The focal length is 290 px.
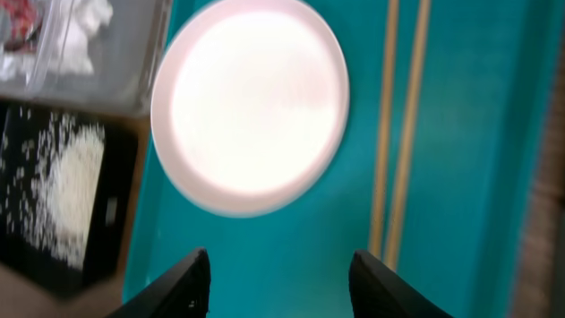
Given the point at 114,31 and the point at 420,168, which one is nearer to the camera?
the point at 420,168

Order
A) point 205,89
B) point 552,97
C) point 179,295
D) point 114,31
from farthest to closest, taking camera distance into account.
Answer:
point 114,31 → point 205,89 → point 552,97 → point 179,295

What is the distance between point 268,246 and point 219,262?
52mm

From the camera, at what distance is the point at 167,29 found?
0.292 m

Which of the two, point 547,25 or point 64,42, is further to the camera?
point 64,42

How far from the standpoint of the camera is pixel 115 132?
0.306 meters

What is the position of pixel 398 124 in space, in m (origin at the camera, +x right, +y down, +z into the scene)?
(0.085, -0.025, 0.215)

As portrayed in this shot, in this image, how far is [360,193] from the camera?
0.223m

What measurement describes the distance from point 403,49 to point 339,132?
0.250ft

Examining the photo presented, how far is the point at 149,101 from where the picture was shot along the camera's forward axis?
298mm

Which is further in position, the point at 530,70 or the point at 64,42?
the point at 64,42

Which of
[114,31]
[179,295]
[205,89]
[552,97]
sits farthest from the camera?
[114,31]

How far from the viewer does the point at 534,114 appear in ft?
0.595

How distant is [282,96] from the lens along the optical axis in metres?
0.244

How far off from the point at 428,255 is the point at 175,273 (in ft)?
0.622

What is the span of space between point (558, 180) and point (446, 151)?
0.061 m

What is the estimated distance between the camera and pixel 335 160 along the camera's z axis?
0.231 meters

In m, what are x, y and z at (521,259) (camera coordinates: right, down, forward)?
(0.151, 0.063, 0.184)

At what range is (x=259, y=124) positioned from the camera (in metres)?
0.251

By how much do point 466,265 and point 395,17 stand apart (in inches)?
7.24

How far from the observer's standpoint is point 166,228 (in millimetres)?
288

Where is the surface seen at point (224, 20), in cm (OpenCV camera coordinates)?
(-5.2, -12.4, 25.7)

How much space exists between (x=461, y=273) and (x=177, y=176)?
0.772 ft
